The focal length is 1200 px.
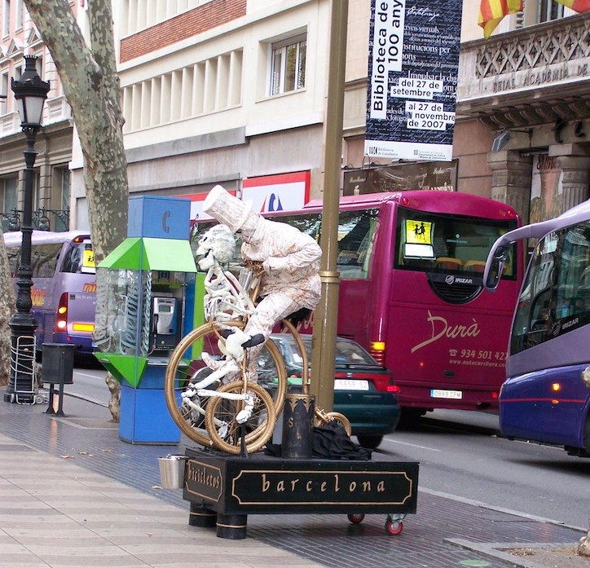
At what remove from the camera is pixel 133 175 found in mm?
44000

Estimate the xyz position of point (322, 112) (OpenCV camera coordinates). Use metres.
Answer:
(0.72, -4.52, 31.53)

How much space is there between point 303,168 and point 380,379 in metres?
17.3

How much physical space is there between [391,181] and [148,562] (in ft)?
71.3

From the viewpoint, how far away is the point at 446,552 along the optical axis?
8031 mm

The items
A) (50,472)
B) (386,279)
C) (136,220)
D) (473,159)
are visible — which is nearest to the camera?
(50,472)

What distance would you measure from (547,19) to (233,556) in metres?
19.1

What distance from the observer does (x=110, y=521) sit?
8.32m

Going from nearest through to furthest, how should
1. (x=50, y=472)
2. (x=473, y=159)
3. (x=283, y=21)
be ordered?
1. (x=50, y=472)
2. (x=473, y=159)
3. (x=283, y=21)

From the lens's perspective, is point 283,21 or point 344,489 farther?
point 283,21

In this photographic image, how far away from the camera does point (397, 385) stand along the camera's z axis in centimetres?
1820

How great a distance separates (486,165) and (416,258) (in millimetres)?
7965

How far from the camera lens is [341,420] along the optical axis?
30.3ft

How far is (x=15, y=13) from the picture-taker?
54625 millimetres

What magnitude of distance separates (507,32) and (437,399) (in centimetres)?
891

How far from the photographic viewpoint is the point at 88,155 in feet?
50.3

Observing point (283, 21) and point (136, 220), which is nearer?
point (136, 220)

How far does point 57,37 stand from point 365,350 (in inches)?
238

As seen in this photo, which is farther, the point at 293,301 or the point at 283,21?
the point at 283,21

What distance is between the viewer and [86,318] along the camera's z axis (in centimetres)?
2820

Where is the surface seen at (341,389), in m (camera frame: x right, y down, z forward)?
(0.60, 1.36, 15.46)

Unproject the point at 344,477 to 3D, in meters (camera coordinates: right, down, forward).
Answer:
(0.34, 1.32, 8.19)

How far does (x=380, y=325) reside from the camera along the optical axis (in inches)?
711
